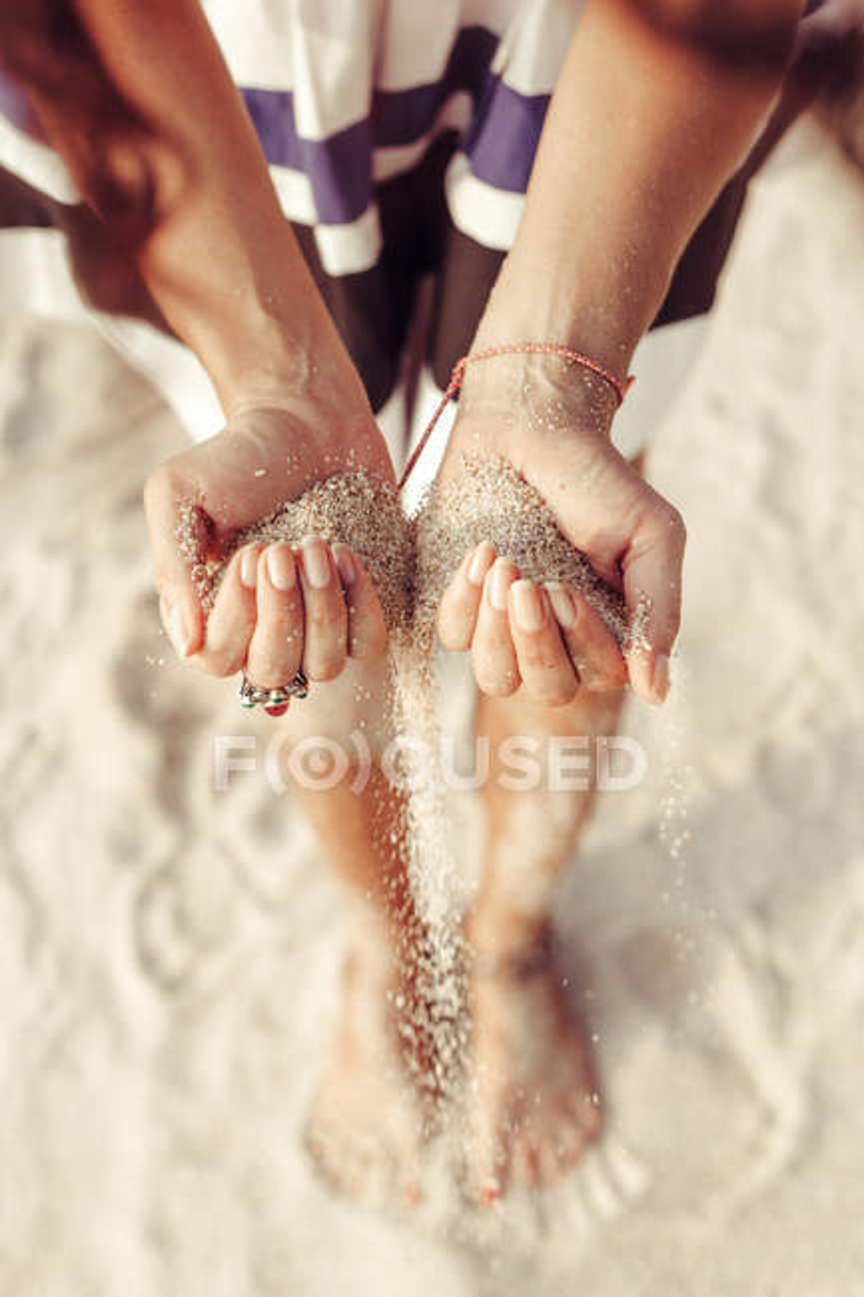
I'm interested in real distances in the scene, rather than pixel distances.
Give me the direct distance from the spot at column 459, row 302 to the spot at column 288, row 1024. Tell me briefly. About 267 mm.
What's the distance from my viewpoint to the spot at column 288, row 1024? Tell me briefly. 567 mm, roughly.
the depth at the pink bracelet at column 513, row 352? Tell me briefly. Somewhere near 481 mm.
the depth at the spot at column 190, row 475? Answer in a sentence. That's 440 mm.
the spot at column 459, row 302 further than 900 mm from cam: no
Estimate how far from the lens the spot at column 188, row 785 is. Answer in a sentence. The spot at column 188, row 785 sits about 615 mm away.
